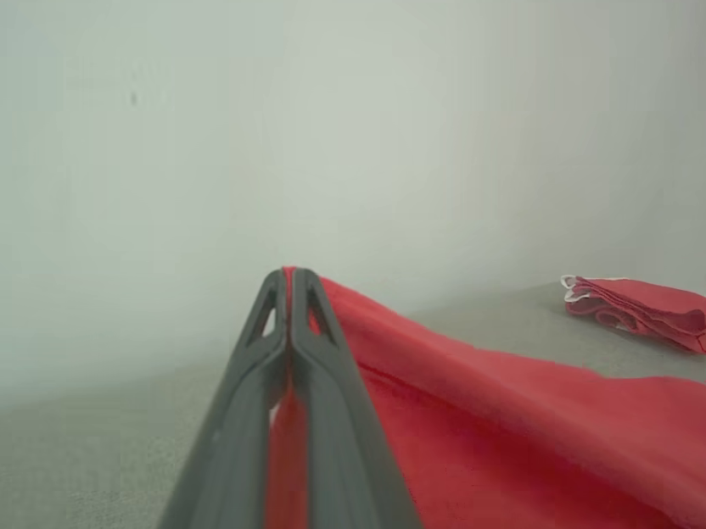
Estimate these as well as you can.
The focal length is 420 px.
what depth is the spot at pixel x=188, y=137 at
Answer in millimetres.
Answer: The range from the camera to the spot at pixel x=188, y=137 is 440 mm.
what is distance of the spot at pixel x=546, y=171 to the camera
Answer in millimetres.
Answer: The distance between the lens and the spot at pixel x=546, y=171 is 749 mm.
Which sits in front relative to the camera, the spot at pixel x=577, y=71 or the spot at pixel x=38, y=275?
Answer: Out of the spot at pixel x=577, y=71 and the spot at pixel x=38, y=275, closest to the camera is the spot at pixel x=38, y=275.
